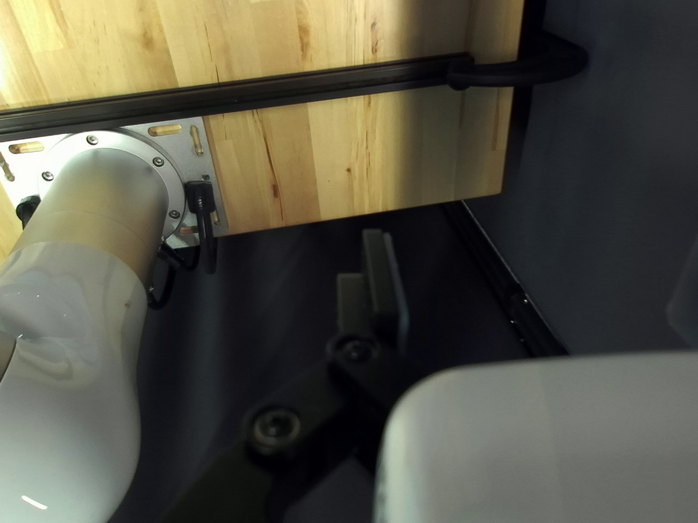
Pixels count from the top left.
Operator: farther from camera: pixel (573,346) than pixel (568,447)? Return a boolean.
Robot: true
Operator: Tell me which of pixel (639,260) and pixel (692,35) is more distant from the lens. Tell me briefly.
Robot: Pixel (639,260), by depth.
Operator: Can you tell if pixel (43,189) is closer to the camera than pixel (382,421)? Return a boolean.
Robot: false
